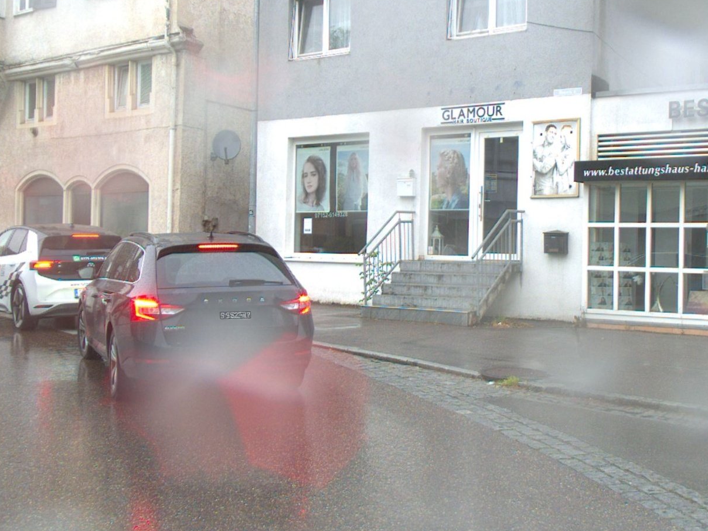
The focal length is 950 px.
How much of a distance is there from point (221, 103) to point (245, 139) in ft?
3.89

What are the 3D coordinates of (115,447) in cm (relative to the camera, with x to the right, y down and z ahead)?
(-176, 128, 714)

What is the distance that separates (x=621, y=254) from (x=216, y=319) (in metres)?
8.72

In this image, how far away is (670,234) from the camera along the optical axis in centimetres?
1512

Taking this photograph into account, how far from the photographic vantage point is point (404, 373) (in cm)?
1029

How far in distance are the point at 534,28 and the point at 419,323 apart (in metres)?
5.28

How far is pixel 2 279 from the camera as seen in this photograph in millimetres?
15418

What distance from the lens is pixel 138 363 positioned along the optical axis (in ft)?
26.8

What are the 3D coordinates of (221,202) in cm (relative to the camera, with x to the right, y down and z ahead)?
(-320, -145, 2302)

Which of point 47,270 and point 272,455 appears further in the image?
point 47,270

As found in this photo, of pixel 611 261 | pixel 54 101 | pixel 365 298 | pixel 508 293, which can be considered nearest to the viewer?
pixel 611 261

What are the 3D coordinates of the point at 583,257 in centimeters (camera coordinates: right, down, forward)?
(383, -12, 1563)

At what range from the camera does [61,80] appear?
25.1m

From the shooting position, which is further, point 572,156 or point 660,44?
point 660,44

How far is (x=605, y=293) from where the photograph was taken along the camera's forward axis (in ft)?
50.1

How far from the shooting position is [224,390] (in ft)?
26.8

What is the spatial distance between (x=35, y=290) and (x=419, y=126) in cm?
740

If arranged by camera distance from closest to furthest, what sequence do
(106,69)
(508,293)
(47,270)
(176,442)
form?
(176,442)
(47,270)
(508,293)
(106,69)

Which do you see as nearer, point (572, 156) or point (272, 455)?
point (272, 455)

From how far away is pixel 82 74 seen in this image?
80.3 feet

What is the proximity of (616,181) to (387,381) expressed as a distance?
262 inches

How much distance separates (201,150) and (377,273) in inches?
253

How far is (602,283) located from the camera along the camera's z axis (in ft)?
50.2
